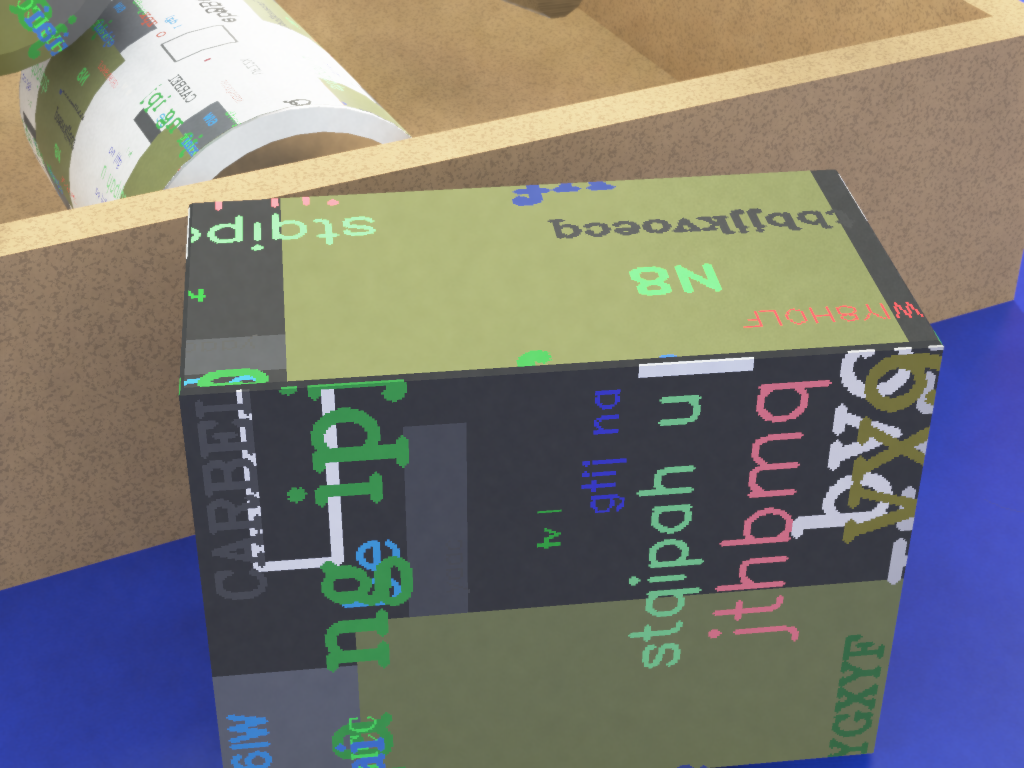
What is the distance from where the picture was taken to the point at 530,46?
1.898 feet

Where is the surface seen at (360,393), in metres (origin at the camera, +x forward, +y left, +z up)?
(0.262, 0.023, -0.001)

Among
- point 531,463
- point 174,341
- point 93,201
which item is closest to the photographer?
point 531,463

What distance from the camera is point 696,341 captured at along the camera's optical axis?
27.0 centimetres

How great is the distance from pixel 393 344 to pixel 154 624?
11.0 centimetres

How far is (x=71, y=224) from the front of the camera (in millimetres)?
329

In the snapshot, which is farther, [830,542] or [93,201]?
[93,201]

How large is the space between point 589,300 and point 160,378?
0.352 ft

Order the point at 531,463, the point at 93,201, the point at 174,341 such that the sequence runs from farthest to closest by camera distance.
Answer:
the point at 93,201
the point at 174,341
the point at 531,463

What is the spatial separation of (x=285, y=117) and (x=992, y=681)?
0.594ft

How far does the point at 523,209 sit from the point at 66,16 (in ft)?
0.47

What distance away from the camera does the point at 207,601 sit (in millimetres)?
280

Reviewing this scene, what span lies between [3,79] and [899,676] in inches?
13.91

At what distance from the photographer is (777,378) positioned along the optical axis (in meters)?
0.27

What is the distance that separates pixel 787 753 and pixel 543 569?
66mm

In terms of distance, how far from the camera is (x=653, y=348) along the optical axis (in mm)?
268

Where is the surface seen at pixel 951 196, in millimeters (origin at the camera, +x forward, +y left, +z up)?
(423, -106, 45)

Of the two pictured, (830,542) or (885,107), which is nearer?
(830,542)

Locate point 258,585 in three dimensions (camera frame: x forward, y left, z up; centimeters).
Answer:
(28.0, 4.0, -3.2)

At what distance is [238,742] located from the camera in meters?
0.30

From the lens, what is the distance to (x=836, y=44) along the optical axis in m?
0.47

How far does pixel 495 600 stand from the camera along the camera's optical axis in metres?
0.29
